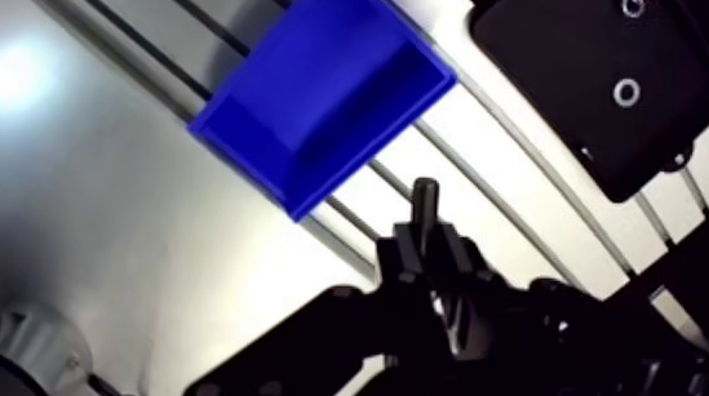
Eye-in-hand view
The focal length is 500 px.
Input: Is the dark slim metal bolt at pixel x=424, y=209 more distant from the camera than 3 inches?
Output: yes
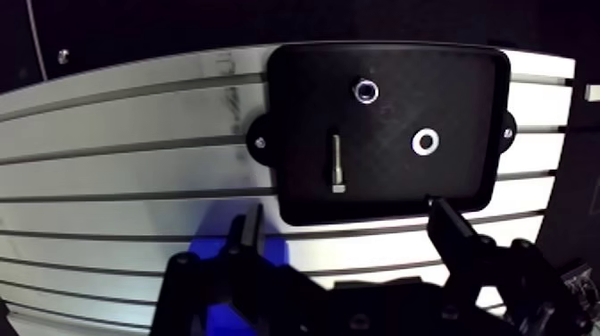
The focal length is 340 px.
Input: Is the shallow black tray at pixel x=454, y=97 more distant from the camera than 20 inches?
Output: no
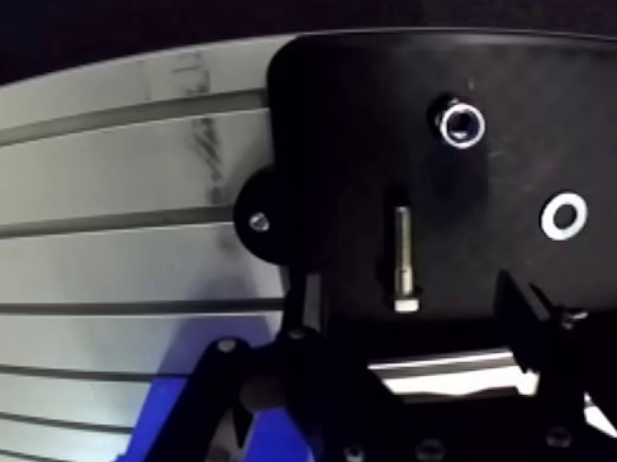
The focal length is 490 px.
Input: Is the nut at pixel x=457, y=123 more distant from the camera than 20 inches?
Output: no
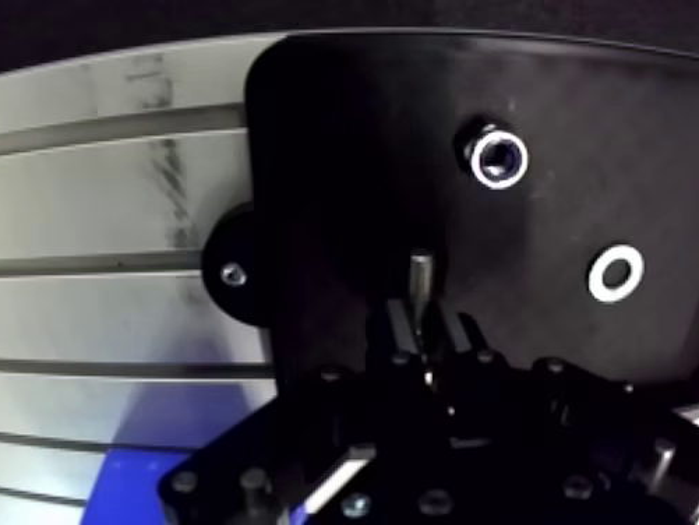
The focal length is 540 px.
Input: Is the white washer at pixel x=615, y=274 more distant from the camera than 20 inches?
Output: no
